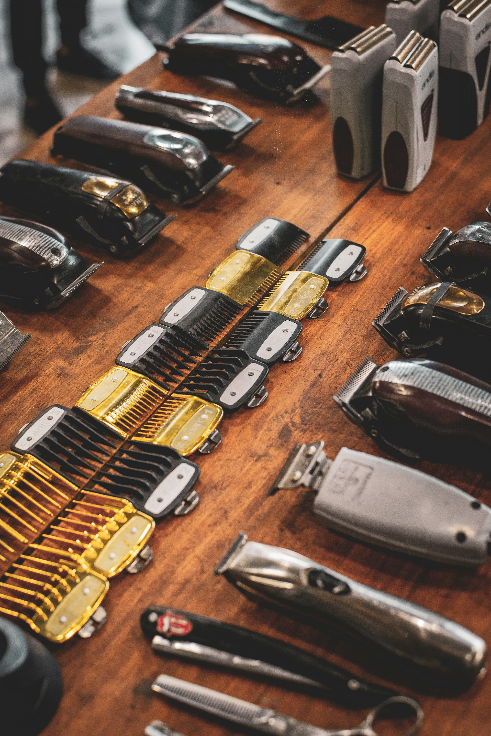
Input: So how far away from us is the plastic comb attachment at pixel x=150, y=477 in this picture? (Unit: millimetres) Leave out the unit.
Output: 553
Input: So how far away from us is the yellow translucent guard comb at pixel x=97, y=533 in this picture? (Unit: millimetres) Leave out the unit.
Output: 533
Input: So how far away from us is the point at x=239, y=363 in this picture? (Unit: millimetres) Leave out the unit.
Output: 598
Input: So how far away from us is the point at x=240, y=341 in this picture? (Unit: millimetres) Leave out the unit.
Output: 615
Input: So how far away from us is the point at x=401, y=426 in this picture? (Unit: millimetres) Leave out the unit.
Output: 529
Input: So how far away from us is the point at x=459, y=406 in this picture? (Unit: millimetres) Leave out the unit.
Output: 510
